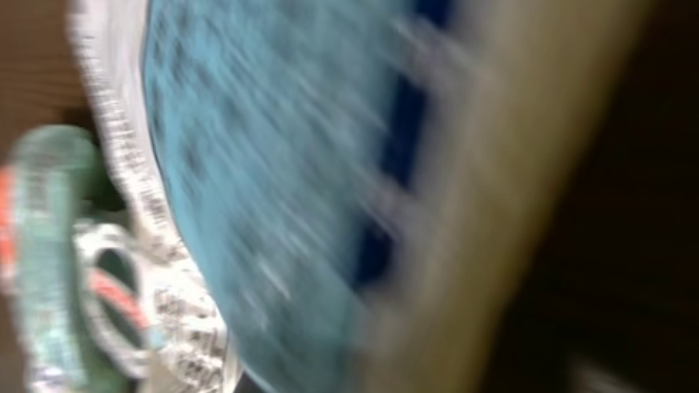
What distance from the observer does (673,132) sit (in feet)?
0.24

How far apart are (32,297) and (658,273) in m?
0.22

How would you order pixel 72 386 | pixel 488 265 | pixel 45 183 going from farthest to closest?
pixel 72 386
pixel 45 183
pixel 488 265

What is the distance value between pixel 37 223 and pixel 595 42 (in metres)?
0.19

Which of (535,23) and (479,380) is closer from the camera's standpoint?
(535,23)

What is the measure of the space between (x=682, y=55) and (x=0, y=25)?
0.32 m

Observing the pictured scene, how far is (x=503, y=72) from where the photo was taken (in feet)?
0.28

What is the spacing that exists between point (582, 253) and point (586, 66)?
31 millimetres

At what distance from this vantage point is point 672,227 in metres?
0.07

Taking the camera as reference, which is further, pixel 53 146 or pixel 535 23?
pixel 53 146

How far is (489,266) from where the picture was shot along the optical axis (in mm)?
94

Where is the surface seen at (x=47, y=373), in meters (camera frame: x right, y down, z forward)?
(-0.142, 0.084, 0.207)

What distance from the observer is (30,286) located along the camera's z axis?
7.27 inches

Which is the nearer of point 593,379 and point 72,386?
point 593,379

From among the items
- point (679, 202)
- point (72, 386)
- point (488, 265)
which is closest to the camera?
point (679, 202)

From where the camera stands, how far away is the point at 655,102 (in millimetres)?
73

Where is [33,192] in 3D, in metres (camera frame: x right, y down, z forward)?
(-0.124, -0.001, 0.170)

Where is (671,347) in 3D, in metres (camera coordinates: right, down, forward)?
(0.050, 0.024, 0.079)

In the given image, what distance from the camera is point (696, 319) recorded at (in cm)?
7.6

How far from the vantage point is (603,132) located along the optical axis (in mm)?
78

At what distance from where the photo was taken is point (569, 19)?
0.08 meters

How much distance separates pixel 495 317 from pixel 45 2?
9.12 inches

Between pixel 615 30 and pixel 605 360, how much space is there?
0.06 meters
